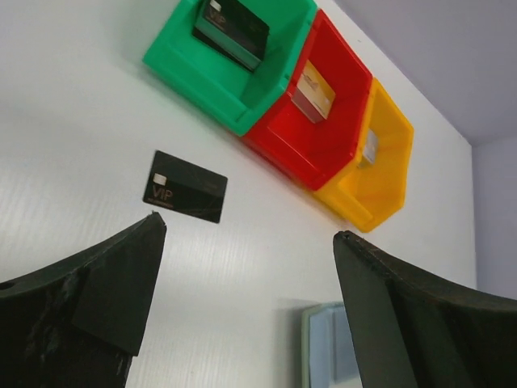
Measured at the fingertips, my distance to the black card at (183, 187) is 18.5 cm.
